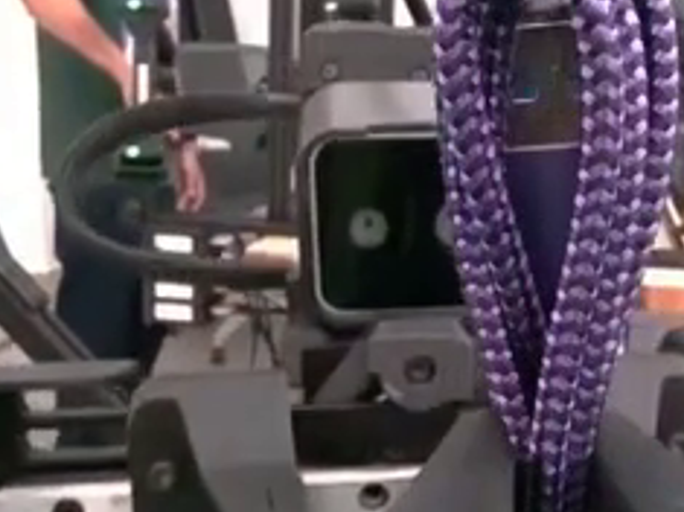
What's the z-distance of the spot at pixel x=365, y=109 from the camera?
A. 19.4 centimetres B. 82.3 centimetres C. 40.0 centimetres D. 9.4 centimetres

A. 19.4 centimetres

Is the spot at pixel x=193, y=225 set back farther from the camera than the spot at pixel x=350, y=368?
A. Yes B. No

A. Yes

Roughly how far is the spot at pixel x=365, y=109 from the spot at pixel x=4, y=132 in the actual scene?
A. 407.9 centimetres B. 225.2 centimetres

A. 407.9 centimetres

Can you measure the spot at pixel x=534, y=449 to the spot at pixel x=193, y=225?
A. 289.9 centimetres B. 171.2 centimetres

B. 171.2 centimetres

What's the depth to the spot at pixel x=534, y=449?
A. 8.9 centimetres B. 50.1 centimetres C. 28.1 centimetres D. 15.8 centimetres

A. 8.9 centimetres

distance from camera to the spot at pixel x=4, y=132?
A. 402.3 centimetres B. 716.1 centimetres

A. 402.3 centimetres

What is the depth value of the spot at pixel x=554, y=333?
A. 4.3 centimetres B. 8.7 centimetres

B. 8.7 centimetres

